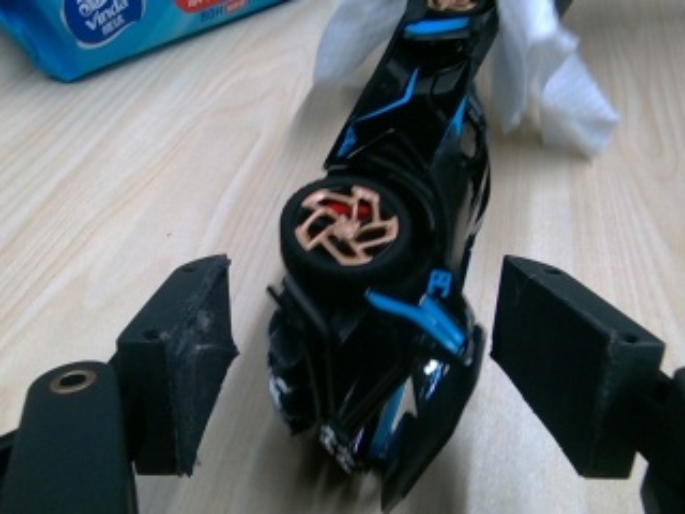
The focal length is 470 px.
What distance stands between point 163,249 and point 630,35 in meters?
0.265

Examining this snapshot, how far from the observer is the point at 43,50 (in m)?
0.190

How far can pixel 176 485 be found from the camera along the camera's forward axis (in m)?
0.110

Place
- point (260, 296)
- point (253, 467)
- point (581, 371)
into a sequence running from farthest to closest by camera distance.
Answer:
point (260, 296) → point (253, 467) → point (581, 371)

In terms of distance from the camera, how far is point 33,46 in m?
0.189

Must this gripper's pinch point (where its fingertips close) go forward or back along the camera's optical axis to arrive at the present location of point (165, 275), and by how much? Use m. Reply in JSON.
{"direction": "forward", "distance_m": 0.032}

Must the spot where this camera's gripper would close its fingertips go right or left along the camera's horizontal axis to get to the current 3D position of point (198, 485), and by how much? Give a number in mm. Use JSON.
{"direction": "left", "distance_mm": 40}

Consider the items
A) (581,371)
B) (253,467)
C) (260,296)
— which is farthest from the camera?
(260,296)

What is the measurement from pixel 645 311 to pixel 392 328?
0.354 feet

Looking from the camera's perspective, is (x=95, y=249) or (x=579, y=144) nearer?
(x=95, y=249)

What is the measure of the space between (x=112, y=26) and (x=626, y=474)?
0.754 feet

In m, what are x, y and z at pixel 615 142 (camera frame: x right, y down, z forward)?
(0.114, -0.048, 0.199)

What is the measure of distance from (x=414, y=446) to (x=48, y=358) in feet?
0.347

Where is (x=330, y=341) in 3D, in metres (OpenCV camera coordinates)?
(-0.002, 0.015, 0.081)

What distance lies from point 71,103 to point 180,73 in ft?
0.162

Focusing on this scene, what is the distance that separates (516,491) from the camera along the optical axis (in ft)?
0.376

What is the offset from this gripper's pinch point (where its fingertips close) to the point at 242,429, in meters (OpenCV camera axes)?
(-0.031, 0.037, 0.005)

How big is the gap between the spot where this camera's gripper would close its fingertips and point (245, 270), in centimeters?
5.0

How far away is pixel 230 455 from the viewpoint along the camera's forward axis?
0.378 ft

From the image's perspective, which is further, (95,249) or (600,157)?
(600,157)

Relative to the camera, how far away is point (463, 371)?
0.084 meters

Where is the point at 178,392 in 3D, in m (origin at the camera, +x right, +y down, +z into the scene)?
(-0.025, 0.021, 0.070)

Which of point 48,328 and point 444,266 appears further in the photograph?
point 48,328

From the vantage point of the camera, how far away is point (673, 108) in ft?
0.708

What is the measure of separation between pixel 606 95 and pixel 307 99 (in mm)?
139

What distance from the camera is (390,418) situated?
86 mm

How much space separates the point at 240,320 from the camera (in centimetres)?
13.8
